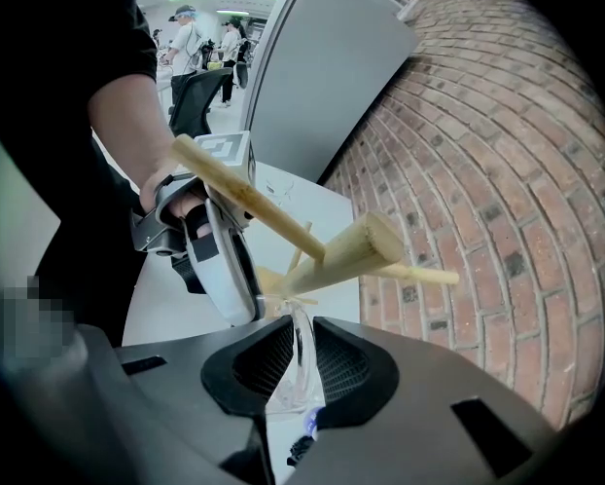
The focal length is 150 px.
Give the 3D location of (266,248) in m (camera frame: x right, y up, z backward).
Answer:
(-0.099, -0.017, -0.391)

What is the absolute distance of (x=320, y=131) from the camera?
66.1cm

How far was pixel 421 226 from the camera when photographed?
1.022ft

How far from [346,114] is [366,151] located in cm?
21.1

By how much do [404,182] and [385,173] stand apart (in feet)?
0.349

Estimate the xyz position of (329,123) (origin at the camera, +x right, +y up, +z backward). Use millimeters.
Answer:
(134, 599, -616)

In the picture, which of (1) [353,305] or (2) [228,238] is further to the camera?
(1) [353,305]

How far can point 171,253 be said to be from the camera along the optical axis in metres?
0.125

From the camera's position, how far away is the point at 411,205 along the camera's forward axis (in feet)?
1.149

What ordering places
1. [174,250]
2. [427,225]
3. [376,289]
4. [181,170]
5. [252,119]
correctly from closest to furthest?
[181,170] → [174,250] → [427,225] → [376,289] → [252,119]

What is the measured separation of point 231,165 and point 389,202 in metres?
0.478

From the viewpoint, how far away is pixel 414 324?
0.261m

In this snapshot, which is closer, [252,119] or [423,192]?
[423,192]

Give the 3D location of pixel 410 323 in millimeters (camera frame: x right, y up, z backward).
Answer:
(253, -189, -271)

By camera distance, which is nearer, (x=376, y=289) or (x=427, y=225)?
(x=427, y=225)

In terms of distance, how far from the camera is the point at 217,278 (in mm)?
97

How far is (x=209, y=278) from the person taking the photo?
0.096 metres

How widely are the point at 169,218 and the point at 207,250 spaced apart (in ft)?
0.210

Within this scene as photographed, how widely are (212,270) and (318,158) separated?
890mm

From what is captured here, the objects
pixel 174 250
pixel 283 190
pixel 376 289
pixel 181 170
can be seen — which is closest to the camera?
pixel 181 170

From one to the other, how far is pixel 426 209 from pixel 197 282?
0.482m

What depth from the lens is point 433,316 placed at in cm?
23.0

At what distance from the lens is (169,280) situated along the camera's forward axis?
263mm
